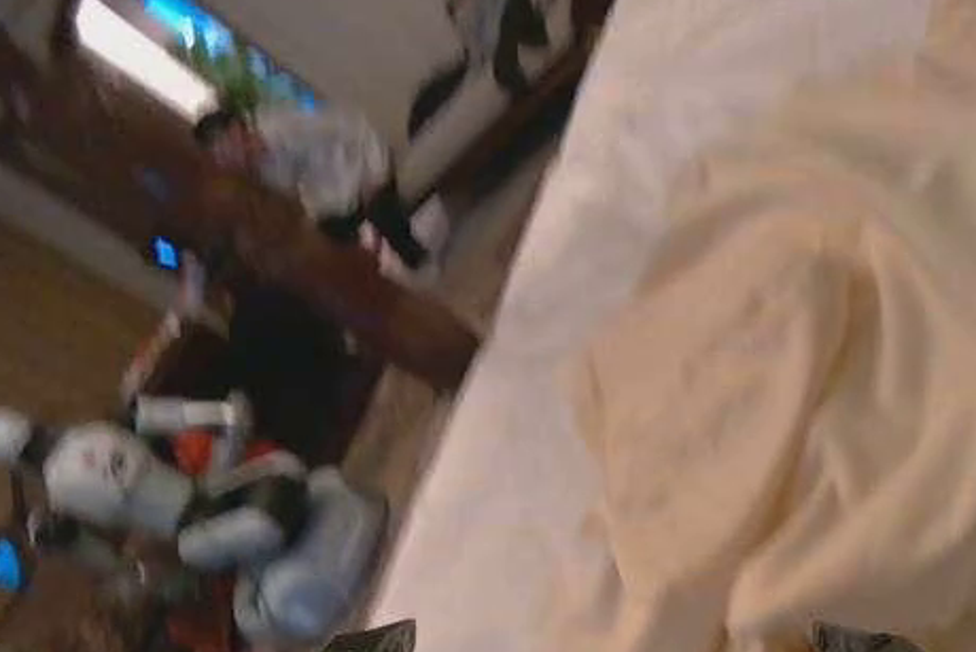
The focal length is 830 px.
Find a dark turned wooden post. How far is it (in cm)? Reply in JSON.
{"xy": [130, 147], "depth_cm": 86.0}
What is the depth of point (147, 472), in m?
2.451
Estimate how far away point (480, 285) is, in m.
3.330
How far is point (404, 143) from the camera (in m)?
4.532
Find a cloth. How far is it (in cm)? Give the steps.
Position in the image: (327, 158)
Edges: (323, 111), (323, 215)
Span in pixels = 215 - 111 = 104 px
Real span: about 46.0 cm
Distance from the camera = focal length * real span / span in pixels = 830 * 46.0 / 104 = 367.1 cm
